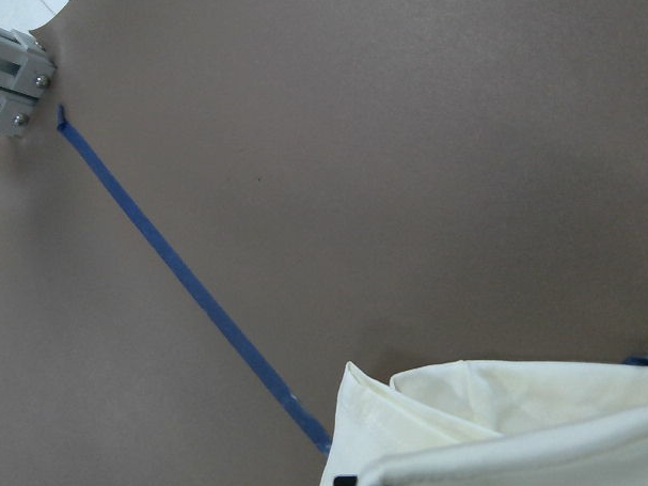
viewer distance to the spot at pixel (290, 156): 27cm
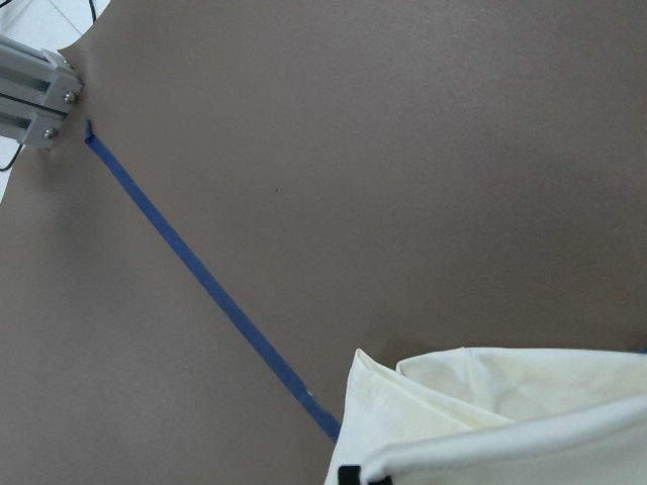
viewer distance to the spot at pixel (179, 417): 30cm
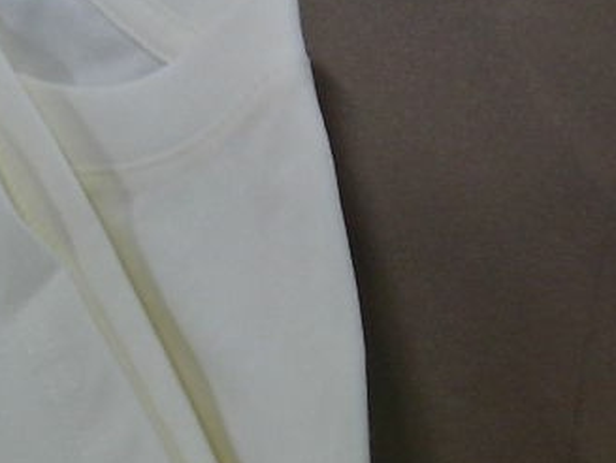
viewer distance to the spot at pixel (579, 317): 19cm
